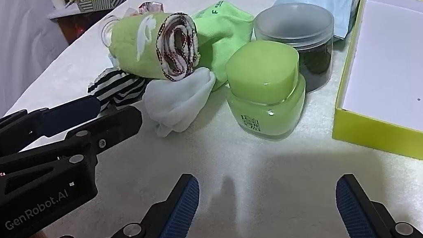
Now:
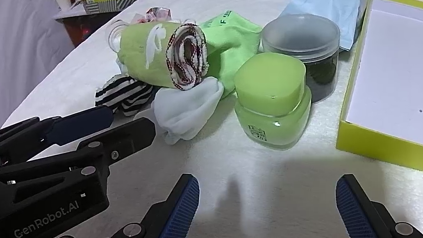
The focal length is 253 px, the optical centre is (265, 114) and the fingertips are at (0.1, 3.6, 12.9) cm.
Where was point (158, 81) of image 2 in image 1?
[149, 73]
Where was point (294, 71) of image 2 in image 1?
[287, 57]
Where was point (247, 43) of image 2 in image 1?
[240, 33]
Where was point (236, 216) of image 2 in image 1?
[232, 210]
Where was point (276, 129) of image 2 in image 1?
[269, 119]
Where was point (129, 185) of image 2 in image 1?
[122, 179]
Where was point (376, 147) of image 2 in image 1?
[374, 135]
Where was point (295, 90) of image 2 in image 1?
[288, 77]
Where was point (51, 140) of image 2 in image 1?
[40, 132]
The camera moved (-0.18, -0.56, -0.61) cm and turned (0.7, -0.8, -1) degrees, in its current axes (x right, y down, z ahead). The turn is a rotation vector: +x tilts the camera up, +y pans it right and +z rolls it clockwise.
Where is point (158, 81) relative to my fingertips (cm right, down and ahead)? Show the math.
Same point in image 1: (149, 73)
Lens distortion: too large to triangulate
Estimated depth ≈ 20.4 cm
Right of the camera ≈ -9.2 cm
Down from the camera ≈ -2.9 cm
From the fingertips = (right, down, depth) - fingertips = (-9.2, -2.9, 20.4) - (0.1, 3.6, 12.9) = (-9.3, -6.5, 7.5) cm
Between the fingers? no
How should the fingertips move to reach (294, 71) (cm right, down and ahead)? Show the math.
Same point in image 1: (287, 57)
Lens distortion: small
Corrected for the turn = (287, 57) rotated by (-0.7, 0.8, 1) degrees = (291, 61)
Shift in y = 61 - 71 = -10 px
Pixels from centre = 61 - 114 = -53 px
Depth = (focal length × move down - pixels from centre × move ahead) / shift = (253 × (-0.56) - (-53) × (-0.61)) / (-10) = (-141.68 - 32.33) / (-10) = -174.01 / (-10) = 17.4 cm
Right of the camera = (x - centre x) × depth / focal length = (294 - 265) × 17.4 / 253 = 2.0 cm
Down from the camera = (y - centre y) × depth / focal length = (71 - 114) × 17.4 / 253 = -3.0 cm
From the fingertips = (right, down, depth) - fingertips = (2.0, -3.0, 17.4) - (0.1, 3.6, 12.9) = (1.9, -6.6, 4.5) cm
Between the fingers? no
